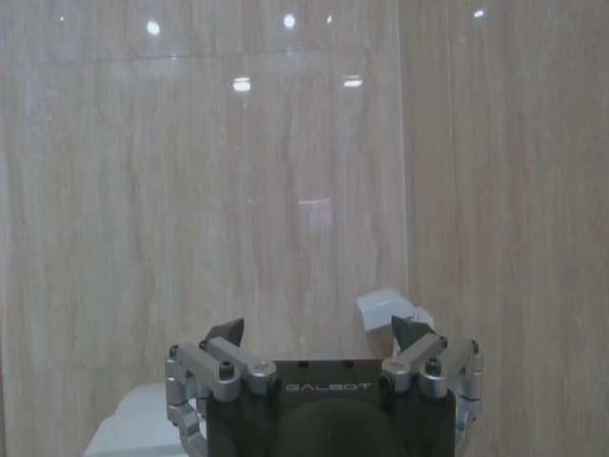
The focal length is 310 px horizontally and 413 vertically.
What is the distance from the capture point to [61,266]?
2.483 feet

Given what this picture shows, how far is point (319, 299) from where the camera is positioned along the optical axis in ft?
2.527

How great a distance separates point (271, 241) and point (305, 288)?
0.122 meters

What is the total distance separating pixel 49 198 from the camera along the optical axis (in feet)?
2.491

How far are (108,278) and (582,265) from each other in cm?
89.8

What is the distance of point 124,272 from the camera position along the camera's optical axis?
0.759 m

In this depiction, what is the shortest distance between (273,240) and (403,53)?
0.475 meters

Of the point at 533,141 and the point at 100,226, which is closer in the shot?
the point at 533,141

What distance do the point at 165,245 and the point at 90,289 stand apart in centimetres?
20.4

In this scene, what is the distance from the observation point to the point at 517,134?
0.386m

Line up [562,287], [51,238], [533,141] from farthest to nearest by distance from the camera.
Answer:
[51,238]
[533,141]
[562,287]

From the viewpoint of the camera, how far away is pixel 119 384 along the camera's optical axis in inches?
29.79

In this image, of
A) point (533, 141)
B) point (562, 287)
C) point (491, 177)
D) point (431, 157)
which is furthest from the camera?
point (431, 157)

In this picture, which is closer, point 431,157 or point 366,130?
point 431,157

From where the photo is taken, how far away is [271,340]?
0.767 m

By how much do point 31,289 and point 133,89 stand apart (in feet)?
1.485

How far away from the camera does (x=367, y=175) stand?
0.772m

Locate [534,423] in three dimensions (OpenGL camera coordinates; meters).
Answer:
(0.274, -0.172, -0.367)

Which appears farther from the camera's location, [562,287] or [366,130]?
[366,130]

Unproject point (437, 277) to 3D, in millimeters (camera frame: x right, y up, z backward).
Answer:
(262, -66, -621)

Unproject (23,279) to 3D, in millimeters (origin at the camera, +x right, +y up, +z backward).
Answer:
(-709, -85, -756)

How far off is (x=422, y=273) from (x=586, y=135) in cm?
42.3

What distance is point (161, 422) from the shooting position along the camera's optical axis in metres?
0.536
